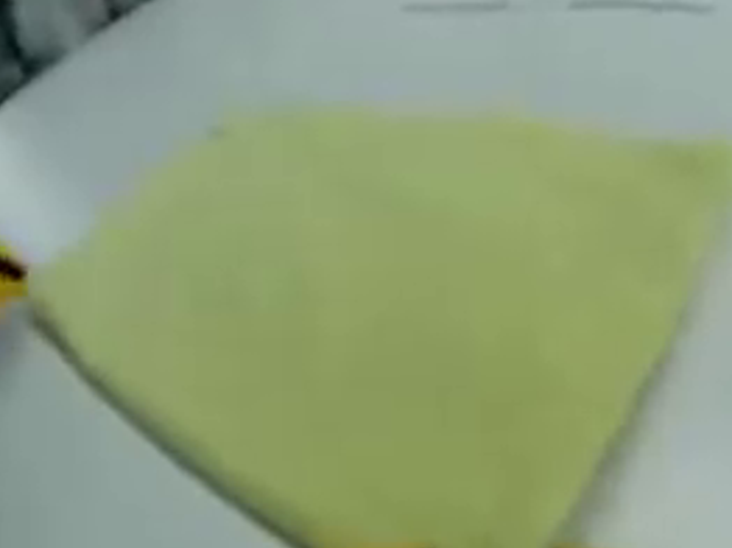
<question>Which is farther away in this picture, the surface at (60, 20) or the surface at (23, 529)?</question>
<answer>the surface at (60, 20)</answer>
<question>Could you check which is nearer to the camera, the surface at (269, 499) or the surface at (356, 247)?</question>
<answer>the surface at (269, 499)</answer>
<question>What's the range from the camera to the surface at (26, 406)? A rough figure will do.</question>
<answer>about 28 cm</answer>
